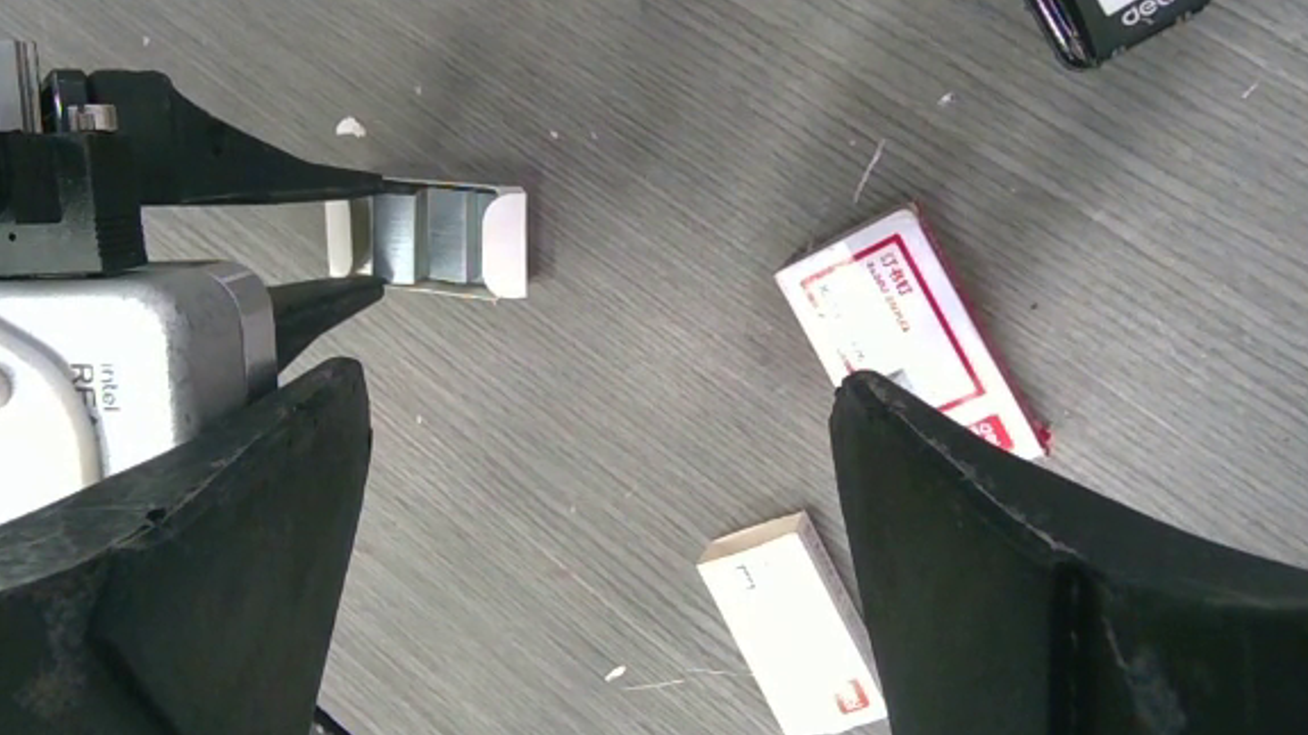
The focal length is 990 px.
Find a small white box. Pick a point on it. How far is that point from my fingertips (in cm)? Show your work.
Where the fingertips would meet: at (596, 388), depth ≈ 14.9 cm
Small white box: at (765, 565), depth ≈ 25.6 cm
Ahead = object depth − fingertip depth = 25.6 − 14.9 = 10.7 cm
Right of the fingertips ≈ 4.2 cm
Down from the fingertips ≈ 5.9 cm
Distance = √(ahead² + right² + down²) = √(10.7² + 4.2² + 5.9²) = 12.9 cm
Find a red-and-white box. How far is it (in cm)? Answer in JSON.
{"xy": [872, 292], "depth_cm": 23.2}
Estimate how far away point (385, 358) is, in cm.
30.9
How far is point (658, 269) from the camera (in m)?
0.268
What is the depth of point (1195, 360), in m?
0.224
